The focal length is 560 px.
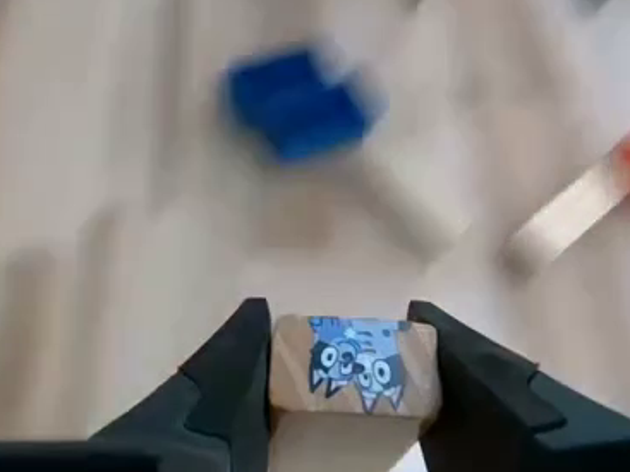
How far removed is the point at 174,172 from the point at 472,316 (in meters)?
0.18

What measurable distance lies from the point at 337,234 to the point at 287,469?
0.22 metres

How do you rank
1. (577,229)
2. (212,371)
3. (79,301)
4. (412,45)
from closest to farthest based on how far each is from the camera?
(212,371), (79,301), (577,229), (412,45)

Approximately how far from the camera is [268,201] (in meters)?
0.32

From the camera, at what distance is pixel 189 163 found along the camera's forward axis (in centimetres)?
32.3

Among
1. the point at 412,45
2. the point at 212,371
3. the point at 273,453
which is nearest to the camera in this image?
the point at 212,371

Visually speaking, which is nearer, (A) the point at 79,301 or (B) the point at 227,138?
(A) the point at 79,301

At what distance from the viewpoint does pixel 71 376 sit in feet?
0.87

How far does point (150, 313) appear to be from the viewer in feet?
0.93

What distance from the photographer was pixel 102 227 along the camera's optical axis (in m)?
0.30

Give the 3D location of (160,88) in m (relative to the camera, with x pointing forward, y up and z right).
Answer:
(0.345, 0.093, -0.097)

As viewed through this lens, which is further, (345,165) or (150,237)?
(345,165)

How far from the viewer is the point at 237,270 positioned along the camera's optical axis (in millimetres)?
297

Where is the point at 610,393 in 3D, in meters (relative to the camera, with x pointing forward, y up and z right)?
(0.290, -0.080, 0.149)

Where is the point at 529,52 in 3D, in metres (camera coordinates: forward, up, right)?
(0.390, 0.128, 0.148)

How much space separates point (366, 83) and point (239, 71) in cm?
8.6

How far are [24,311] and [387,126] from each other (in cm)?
23.1

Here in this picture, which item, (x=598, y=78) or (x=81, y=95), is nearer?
(x=81, y=95)

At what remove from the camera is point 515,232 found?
32.6 centimetres

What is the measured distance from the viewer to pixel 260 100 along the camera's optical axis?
0.32m

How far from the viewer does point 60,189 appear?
0.31 metres

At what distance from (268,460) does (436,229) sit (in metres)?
0.24

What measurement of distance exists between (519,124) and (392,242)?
12.5 centimetres
